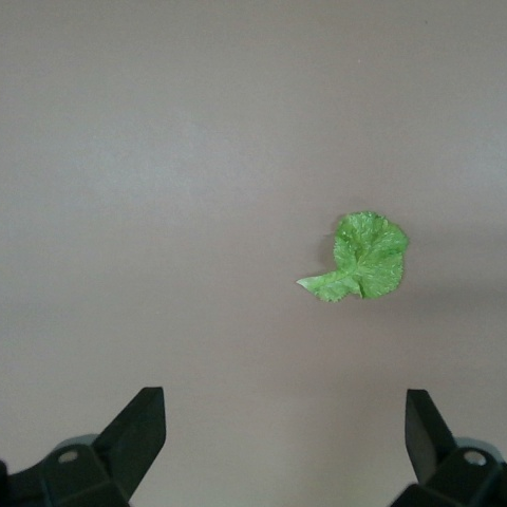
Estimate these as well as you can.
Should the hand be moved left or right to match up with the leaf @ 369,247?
Right.
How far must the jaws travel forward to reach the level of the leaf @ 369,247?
Roughly 435 millimetres.
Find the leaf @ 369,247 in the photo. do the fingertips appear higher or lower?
Lower.
